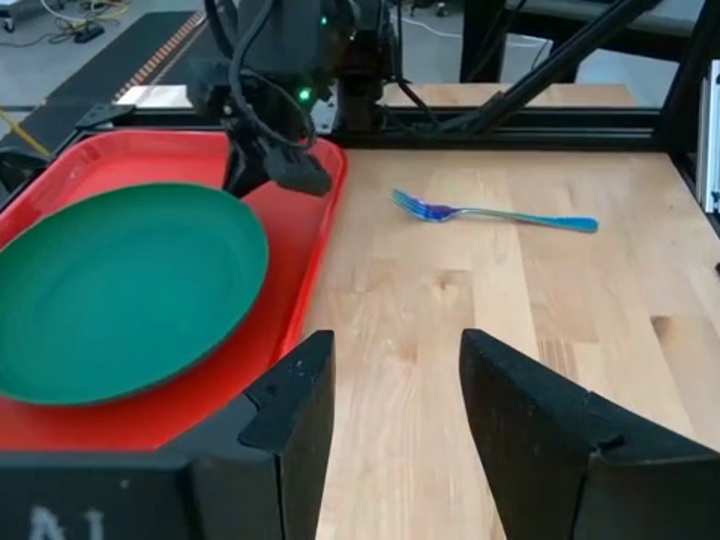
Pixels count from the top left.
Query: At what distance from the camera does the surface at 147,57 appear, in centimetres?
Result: Maybe 318.9 cm.
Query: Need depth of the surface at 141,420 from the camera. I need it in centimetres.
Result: It's roughly 35.1 cm from the lens.
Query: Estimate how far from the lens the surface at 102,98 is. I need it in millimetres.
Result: Maybe 2779 mm.
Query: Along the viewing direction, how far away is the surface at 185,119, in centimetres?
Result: Somewhere near 65.0 cm.
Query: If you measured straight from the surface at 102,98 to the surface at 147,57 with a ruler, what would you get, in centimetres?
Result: The distance is about 58.7 cm.
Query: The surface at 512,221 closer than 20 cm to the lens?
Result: nope
